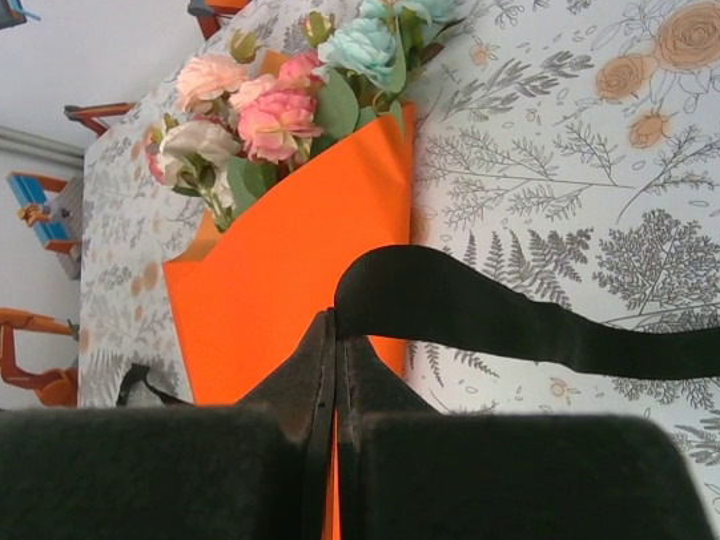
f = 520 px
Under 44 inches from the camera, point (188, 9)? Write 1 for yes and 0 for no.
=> 1
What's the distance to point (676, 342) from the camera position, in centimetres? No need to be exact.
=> approx. 28 centimetres
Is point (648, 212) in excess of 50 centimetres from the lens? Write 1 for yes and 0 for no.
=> 0
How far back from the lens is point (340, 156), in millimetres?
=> approx. 403 millimetres
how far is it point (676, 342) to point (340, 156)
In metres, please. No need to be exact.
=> approx. 0.25 metres
